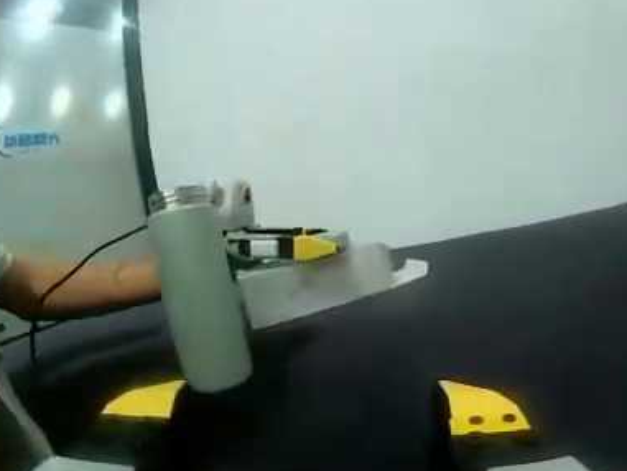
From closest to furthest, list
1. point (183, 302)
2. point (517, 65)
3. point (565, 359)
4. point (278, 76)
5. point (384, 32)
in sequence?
1. point (565, 359)
2. point (183, 302)
3. point (517, 65)
4. point (384, 32)
5. point (278, 76)

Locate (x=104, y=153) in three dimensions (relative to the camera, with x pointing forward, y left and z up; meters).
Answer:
(0.982, 0.695, 0.266)

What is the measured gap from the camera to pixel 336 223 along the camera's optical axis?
0.805 m

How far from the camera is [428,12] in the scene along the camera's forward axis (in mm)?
597

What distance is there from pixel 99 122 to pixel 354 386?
115.9 centimetres

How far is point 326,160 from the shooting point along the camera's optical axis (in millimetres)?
786

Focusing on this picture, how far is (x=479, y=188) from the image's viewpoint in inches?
24.81

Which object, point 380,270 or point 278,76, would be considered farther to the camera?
point 278,76

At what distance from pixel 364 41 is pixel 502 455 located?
31.01 inches

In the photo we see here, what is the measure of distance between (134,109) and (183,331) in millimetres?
1116

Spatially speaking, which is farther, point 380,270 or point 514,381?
point 380,270

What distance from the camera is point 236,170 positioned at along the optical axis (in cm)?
92.3

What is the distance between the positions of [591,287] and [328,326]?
0.886 ft

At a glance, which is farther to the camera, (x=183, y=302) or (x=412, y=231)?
(x=412, y=231)

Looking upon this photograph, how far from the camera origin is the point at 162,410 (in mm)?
83

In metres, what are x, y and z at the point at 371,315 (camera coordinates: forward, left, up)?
(0.361, -0.061, -0.085)

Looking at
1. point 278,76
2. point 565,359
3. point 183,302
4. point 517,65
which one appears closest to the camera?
point 565,359

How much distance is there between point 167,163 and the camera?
1.072 m

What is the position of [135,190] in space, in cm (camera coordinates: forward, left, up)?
(108.1, 61.3, 15.3)

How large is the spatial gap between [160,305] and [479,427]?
0.694m

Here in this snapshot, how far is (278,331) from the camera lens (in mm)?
376

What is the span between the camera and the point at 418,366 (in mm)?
226

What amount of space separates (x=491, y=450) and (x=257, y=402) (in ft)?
0.630
